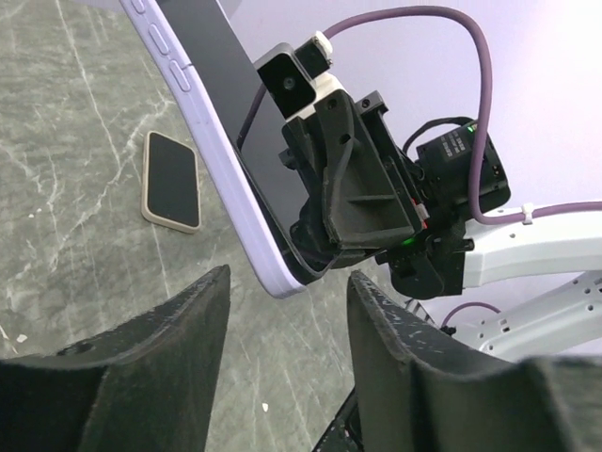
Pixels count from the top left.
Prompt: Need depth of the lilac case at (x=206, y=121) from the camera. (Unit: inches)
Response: Around 6 in.

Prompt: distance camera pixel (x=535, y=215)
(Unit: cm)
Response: Around 36 cm.

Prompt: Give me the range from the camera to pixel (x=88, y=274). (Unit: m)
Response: Around 0.39 m.

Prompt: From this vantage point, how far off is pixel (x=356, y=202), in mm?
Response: Around 211 mm.

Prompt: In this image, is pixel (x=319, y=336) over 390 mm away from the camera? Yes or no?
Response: Yes.

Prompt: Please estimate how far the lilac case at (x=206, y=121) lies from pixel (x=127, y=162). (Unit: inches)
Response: Around 16 in.

